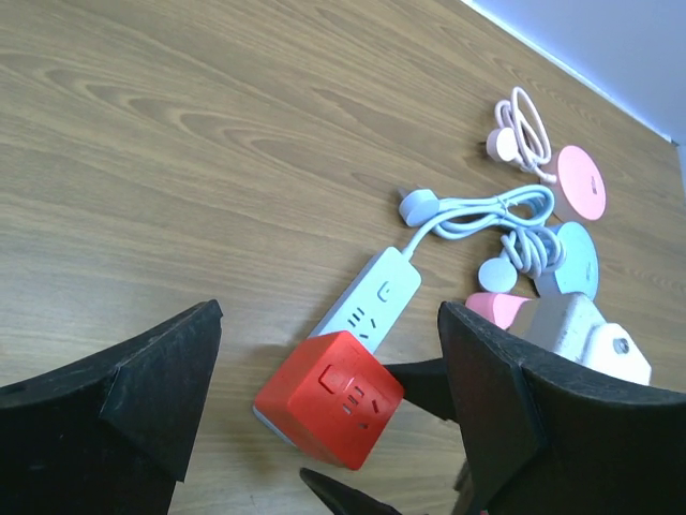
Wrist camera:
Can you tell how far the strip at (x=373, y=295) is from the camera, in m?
It's roughly 0.337 meters from the lens.
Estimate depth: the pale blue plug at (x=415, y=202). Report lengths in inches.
About 15.0 inches from the camera.
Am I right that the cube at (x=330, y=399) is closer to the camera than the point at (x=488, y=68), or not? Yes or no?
Yes
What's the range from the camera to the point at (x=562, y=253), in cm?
That's 44.0 centimeters.
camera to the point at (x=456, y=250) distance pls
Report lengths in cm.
43.4 centimeters from the camera.
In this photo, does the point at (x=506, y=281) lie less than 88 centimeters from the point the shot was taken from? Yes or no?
Yes
